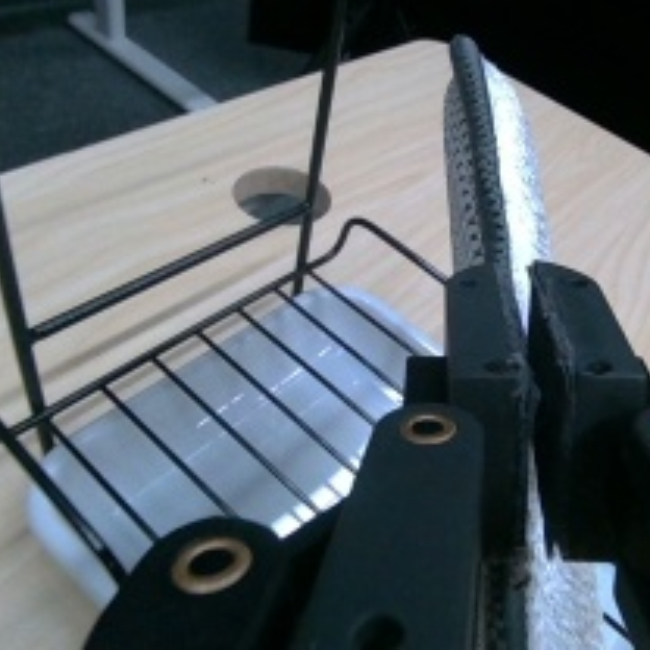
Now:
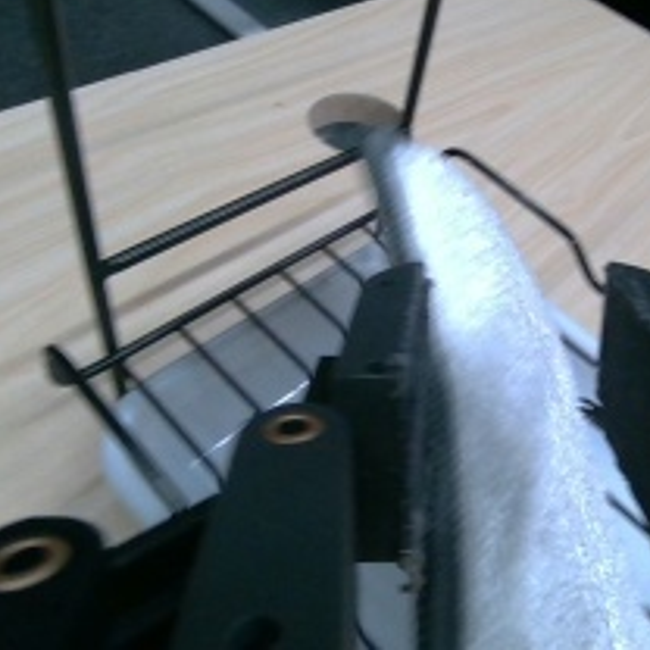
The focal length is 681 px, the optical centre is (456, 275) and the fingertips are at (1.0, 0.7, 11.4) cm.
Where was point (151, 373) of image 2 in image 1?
[76, 430]
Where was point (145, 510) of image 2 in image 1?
[69, 557]
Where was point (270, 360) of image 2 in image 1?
[187, 414]
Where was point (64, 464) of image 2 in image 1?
out of view
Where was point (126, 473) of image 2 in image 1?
[53, 523]
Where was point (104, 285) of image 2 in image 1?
[32, 351]
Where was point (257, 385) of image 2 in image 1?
[177, 437]
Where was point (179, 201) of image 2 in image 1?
[107, 273]
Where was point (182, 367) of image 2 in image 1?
[105, 423]
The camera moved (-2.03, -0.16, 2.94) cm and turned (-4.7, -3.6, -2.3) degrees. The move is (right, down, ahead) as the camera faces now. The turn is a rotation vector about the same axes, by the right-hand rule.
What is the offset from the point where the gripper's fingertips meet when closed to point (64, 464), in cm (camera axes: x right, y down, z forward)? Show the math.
Same point in image 1: out of view, so can't triangulate
Estimated depth ≈ 18.8 cm
Right of the camera ≈ -11.0 cm
Down from the camera ≈ 5.3 cm
Offset = (right, down, depth) − fingertips = (-11.0, 5.3, 18.8) − (1.0, 0.7, 11.4) = (-12.0, 4.6, 7.4) cm
If I closed now, would that point be between the fingertips? no
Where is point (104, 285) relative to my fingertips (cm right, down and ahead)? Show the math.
Same point in image 1: (32, 351)
Lens distortion: small, but there's too little parallax to triangulate reliably
Estimated depth ≈ 15.7 cm
Right of the camera = (x − centre x) × depth / focal length = (104 − 456) × 15.7 / 681 = -8.1 cm
Down from the camera = (y − centre y) × depth / focal length = (285 − 275) × 15.7 / 681 = 0.2 cm
Offset = (right, down, depth) − fingertips = (-8.1, 0.2, 15.7) − (1.0, 0.7, 11.4) = (-9.1, -0.5, 4.3) cm
If I closed now, would that point be between the fingertips? no
